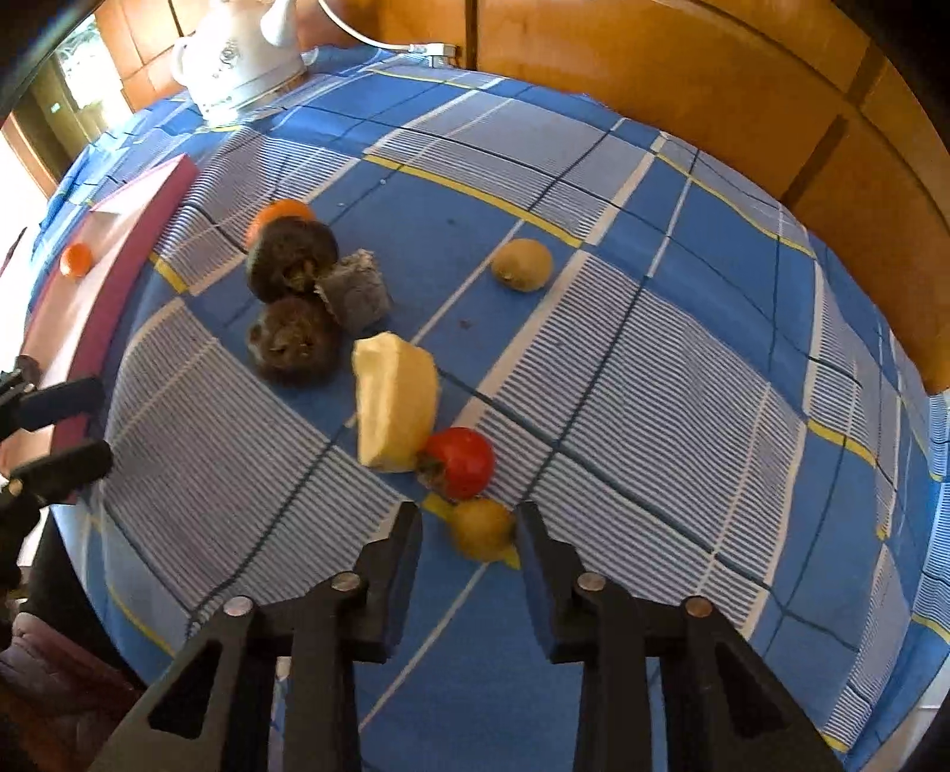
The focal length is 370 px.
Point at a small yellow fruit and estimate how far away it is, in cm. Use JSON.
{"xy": [522, 263], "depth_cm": 15.6}
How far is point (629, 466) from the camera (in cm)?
14.5
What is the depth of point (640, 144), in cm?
22.0
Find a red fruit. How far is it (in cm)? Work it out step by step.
Position in the image: (456, 459)
Endpoints: (425, 443), (489, 481)
Size in the image = sqrt((489 - 425)^2 + (481 - 443)^2) = 74 px
Physical size: about 2.5 cm
Distance from the camera = focal length * physical size / size in the image = 370 * 2.5 / 74 = 12.5 cm
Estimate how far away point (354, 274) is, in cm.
13.7
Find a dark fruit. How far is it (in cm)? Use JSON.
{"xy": [295, 250], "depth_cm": 13.7}
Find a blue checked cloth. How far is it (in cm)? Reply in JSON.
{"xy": [704, 405], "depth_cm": 15.4}
